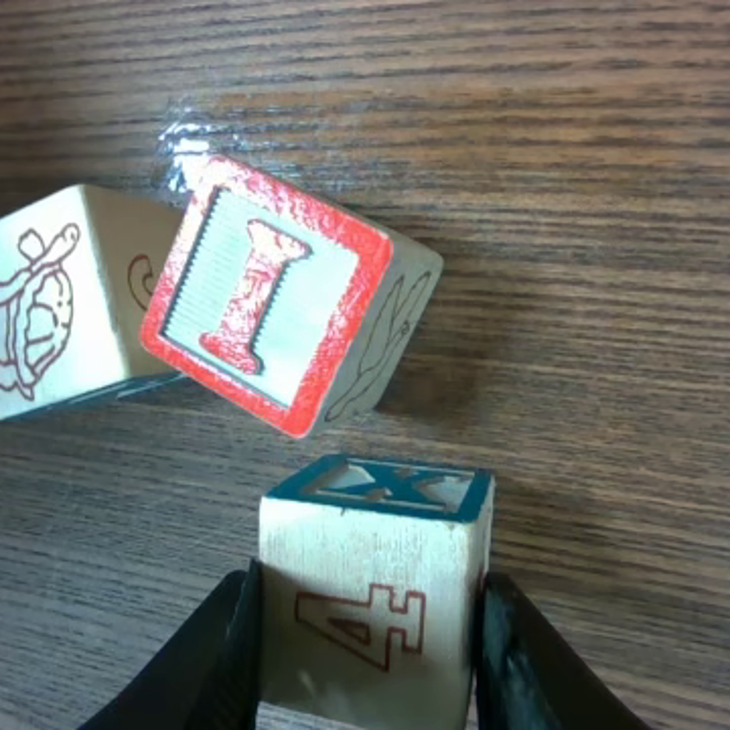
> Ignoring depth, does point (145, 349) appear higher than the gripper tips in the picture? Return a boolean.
True
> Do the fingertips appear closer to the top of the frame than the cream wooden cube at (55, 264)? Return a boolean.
False
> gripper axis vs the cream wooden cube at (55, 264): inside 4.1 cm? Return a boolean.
False
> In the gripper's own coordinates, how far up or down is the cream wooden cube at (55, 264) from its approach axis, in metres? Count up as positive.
0.044
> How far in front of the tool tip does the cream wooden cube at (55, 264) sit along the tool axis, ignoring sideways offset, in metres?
0.024
